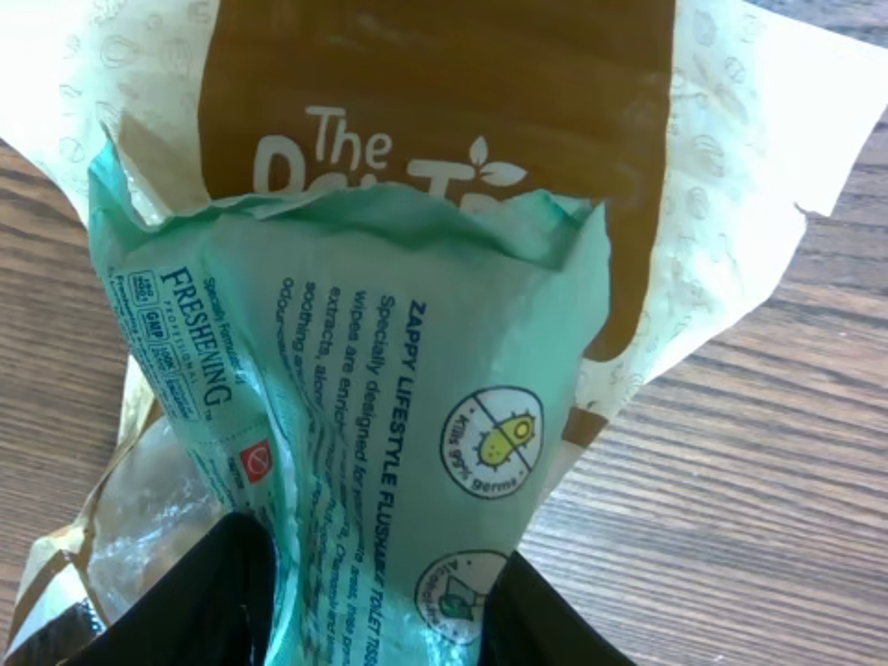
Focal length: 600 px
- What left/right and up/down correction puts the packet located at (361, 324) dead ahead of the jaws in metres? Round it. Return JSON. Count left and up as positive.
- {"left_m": 0.00, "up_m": 0.04}
